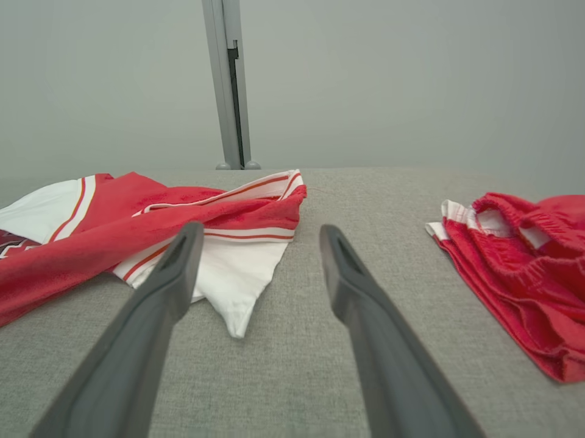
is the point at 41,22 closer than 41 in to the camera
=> Yes
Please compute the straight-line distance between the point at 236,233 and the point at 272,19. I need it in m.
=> 0.496 m
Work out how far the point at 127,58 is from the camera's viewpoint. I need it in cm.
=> 57.2 cm
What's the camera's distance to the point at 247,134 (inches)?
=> 26.6 in
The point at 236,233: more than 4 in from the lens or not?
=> Yes
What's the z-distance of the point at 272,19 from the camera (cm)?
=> 55.3 cm
